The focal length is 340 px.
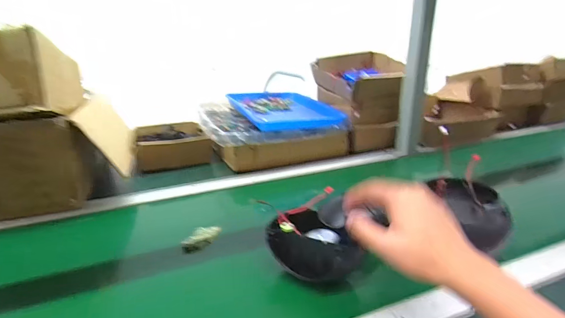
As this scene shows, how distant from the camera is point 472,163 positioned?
51.7 cm

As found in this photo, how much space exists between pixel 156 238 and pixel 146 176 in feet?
0.498

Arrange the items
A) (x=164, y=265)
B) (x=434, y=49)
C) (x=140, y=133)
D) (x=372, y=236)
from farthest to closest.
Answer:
(x=434, y=49) → (x=140, y=133) → (x=164, y=265) → (x=372, y=236)

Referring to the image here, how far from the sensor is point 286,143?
802 mm

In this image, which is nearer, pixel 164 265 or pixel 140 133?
pixel 164 265

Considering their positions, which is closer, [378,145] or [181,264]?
[181,264]

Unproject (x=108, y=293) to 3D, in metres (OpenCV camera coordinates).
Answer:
(-0.408, 0.314, 0.758)

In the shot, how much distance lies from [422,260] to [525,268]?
0.403 meters

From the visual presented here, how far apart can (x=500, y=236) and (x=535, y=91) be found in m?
0.865

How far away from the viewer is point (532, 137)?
998 millimetres

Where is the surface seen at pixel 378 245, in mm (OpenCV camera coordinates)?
(88, 80, 314)

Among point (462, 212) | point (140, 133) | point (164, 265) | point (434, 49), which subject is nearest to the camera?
point (462, 212)

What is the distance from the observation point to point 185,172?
2.771ft

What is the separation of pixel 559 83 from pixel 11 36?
53.73 inches

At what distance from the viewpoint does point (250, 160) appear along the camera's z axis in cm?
78.9

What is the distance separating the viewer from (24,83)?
541 millimetres

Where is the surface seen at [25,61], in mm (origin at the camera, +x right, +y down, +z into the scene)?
(-421, -159, 536)

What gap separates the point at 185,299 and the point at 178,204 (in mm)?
236

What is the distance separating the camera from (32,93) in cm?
53.7

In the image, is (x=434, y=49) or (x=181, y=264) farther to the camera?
(x=434, y=49)

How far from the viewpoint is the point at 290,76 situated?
1744 millimetres

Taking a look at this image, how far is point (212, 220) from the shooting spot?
851mm

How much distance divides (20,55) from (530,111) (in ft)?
4.425
